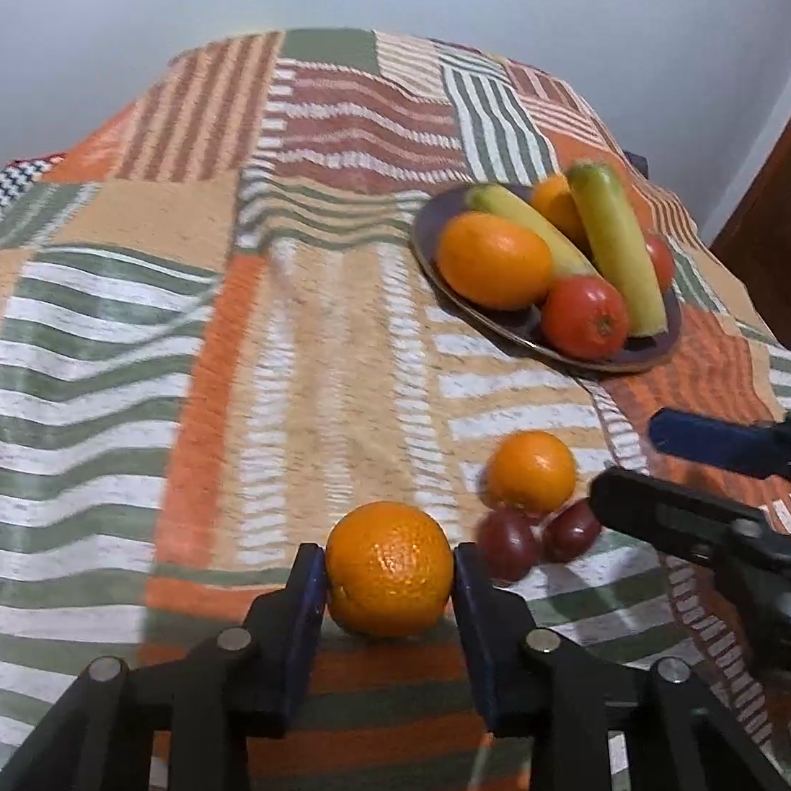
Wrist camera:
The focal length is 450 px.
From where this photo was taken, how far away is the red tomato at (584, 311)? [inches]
Maybe 7.5 in.
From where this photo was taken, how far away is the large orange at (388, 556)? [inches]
Maybe 4.2 in.
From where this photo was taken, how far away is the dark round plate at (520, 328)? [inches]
Maybe 8.9 in.
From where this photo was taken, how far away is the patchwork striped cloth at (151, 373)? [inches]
Maybe 6.7 in.
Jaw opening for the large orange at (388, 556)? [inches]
My estimate is 1.3 in.
